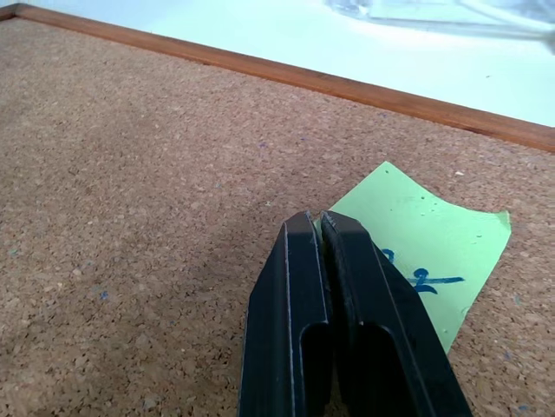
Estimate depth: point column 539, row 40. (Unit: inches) Its depth is about 10.0 in.
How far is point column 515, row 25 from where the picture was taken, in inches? The camera is 10.2 in from point column 515, row 25.
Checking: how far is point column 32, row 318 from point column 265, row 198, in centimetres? That's roughly 7.9 cm.
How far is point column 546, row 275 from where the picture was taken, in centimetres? 10.5 cm.
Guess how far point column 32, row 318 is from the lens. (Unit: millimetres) 93 mm, roughly.
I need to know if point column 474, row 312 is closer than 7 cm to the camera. no
